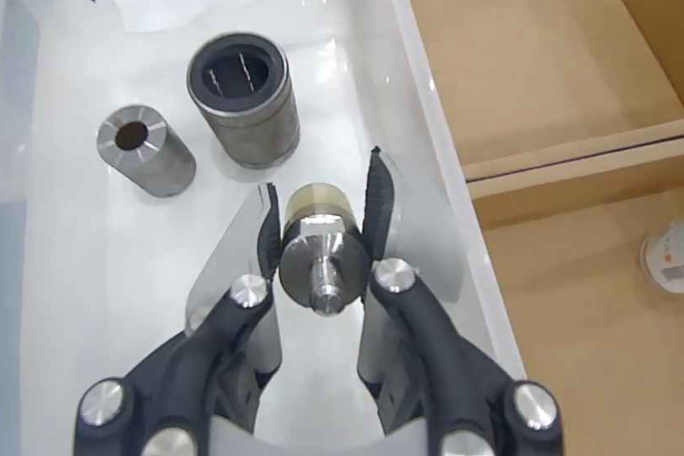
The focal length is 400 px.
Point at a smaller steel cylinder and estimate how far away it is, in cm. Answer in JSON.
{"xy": [144, 152], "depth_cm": 20.7}
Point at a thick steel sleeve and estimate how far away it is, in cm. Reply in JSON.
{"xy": [245, 105], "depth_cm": 19.1}
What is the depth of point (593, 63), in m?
0.273
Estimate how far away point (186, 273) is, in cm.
23.7
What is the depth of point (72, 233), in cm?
24.4
